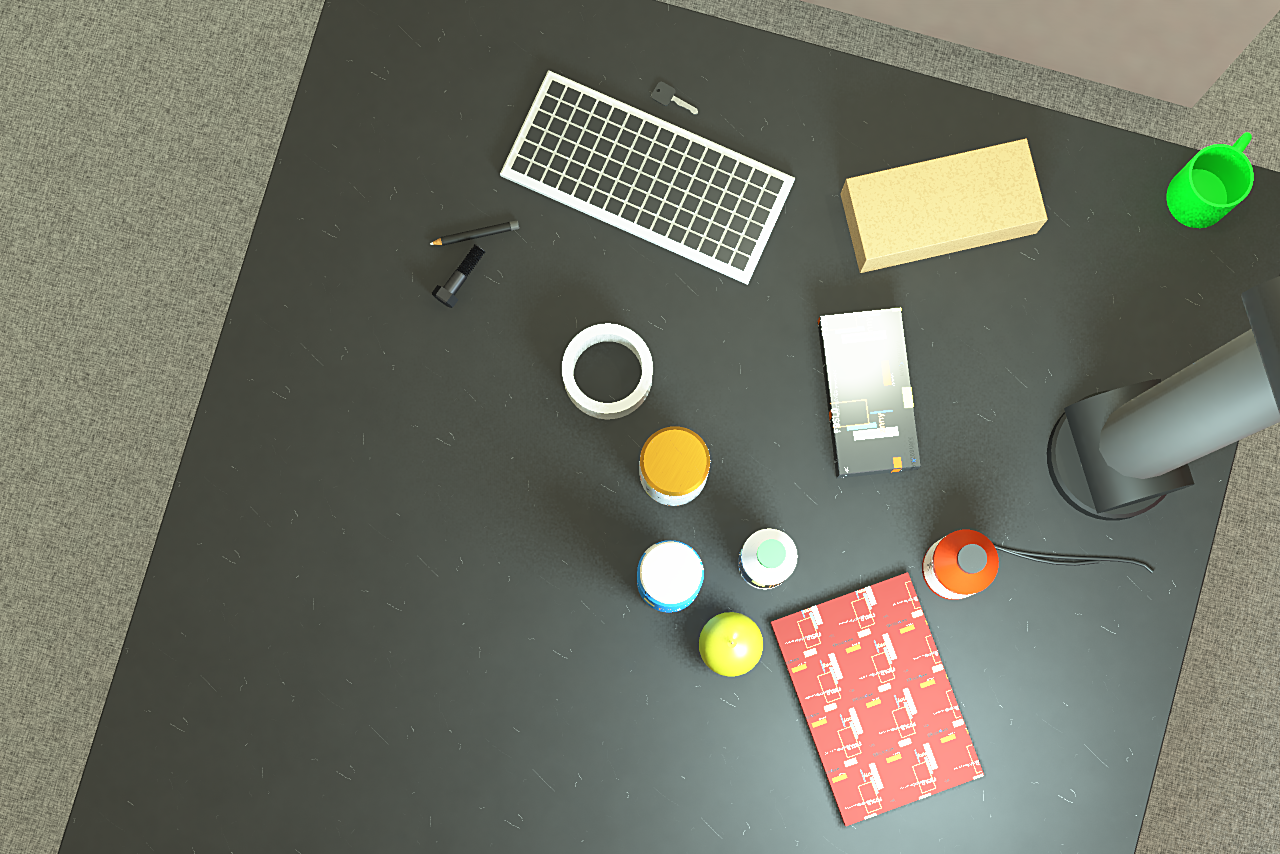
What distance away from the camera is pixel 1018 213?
2.46 metres

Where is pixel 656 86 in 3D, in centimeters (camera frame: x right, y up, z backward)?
(1.8, 38.1, -254.6)

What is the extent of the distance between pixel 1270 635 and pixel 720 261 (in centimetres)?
131.1

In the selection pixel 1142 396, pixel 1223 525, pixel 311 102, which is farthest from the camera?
pixel 1223 525

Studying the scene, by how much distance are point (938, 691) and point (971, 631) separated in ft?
0.26

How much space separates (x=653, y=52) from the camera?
2.56m

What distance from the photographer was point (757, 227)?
2.51 meters

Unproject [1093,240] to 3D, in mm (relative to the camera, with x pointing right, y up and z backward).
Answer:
(504, 207, -2528)

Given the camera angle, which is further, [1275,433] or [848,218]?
[1275,433]

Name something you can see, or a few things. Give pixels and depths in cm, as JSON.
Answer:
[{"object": "box", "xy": [943, 205], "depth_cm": 245.9}, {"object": "can", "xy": [674, 465], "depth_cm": 238.3}]

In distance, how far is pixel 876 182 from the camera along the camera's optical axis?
8.078 ft

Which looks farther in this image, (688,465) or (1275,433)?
(1275,433)

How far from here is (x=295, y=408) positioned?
2500mm

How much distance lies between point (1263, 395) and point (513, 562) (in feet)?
2.96

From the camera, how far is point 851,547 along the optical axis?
248.2cm

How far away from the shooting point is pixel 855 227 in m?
2.48

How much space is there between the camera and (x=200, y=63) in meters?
3.49

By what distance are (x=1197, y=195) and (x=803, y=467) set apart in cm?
51.3
